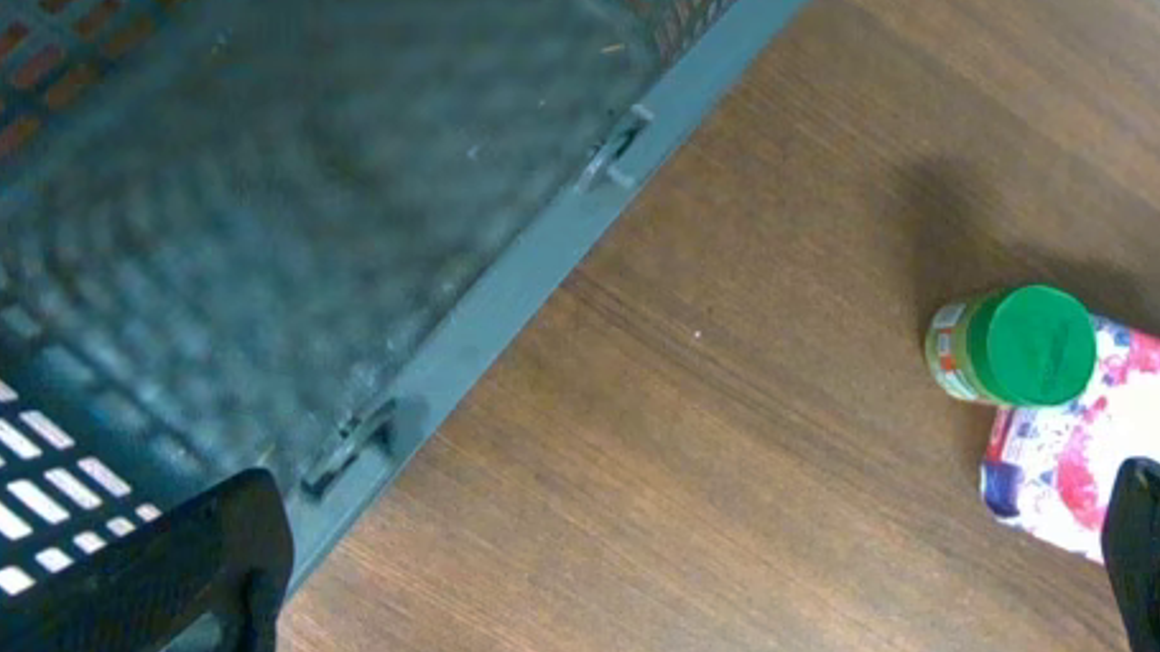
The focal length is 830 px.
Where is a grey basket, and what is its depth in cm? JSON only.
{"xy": [330, 11], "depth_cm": 46.8}
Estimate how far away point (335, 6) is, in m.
0.469
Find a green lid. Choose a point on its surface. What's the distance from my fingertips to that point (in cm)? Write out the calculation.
Where the fingertips would meet: at (695, 512), depth ~ 9.5 cm
Green lid: at (1033, 342), depth ~ 44.9 cm
Forward = object depth - fingertip depth = 44.9 - 9.5 = 35.4 cm
Right of the fingertips ~ 18.0 cm
Down from the fingertips ~ 3.3 cm
Straight-line distance = sqrt(forward**2 + right**2 + down**2) = sqrt(35.4**2 + 18.0**2 + 3.3**2) = 39.9 cm
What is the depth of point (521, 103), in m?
0.478
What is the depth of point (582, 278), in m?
0.499
